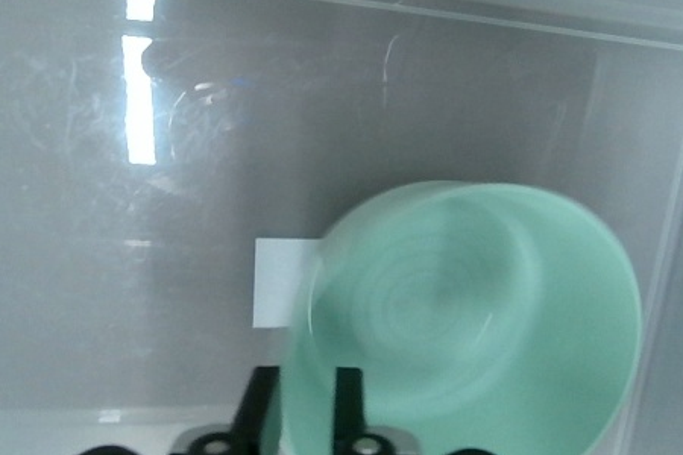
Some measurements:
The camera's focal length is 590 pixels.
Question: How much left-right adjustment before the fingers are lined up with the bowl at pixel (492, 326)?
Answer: 6.7 centimetres right.

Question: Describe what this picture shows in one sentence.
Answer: A round, light green container sits in a grey, scuffed bin beside a white rectangular patch, with the black fingers of a gripper at the bottom edge.

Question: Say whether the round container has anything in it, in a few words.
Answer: No, it looks empty

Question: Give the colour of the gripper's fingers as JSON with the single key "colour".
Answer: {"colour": "black"}

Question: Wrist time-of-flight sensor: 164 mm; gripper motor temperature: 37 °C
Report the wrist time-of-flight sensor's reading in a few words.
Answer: 164 mm

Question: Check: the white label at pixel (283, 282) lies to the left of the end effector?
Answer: Yep.

